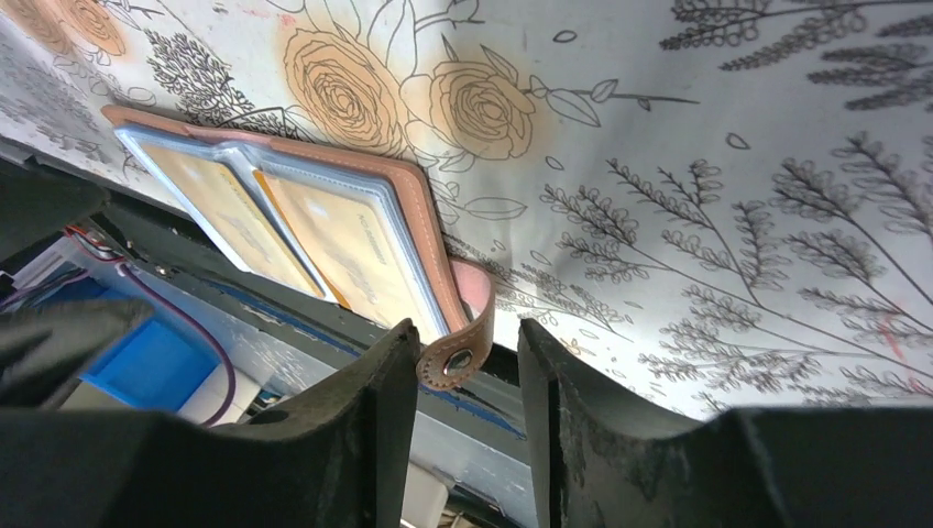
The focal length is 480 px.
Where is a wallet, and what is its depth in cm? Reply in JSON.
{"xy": [316, 213], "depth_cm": 16.2}
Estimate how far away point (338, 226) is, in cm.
16.1
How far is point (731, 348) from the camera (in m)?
0.129
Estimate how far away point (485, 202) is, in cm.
13.1
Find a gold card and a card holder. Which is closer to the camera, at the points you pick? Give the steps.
Gold card: at (202, 178), depth ≈ 18.5 cm
Card holder: at (454, 354), depth ≈ 14.0 cm
Comparison: 14.0 < 18.5
Closer to the camera: card holder
